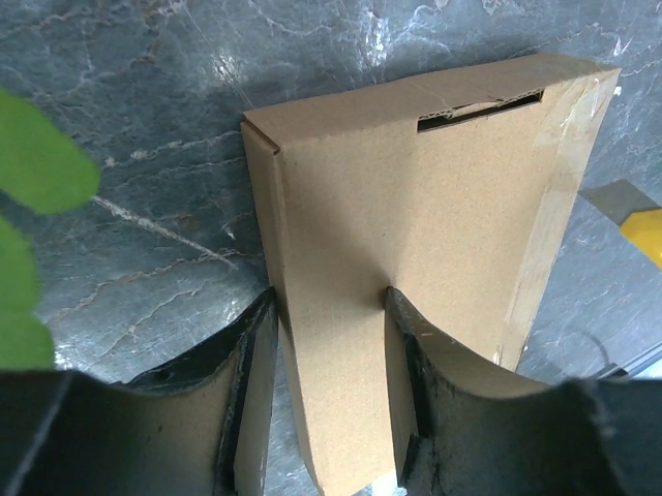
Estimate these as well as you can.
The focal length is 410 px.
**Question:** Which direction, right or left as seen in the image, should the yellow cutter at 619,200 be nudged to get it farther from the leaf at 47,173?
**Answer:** Right

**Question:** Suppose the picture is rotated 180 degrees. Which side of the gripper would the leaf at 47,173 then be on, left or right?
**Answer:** Right

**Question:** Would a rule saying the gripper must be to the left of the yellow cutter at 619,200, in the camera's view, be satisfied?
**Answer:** Yes

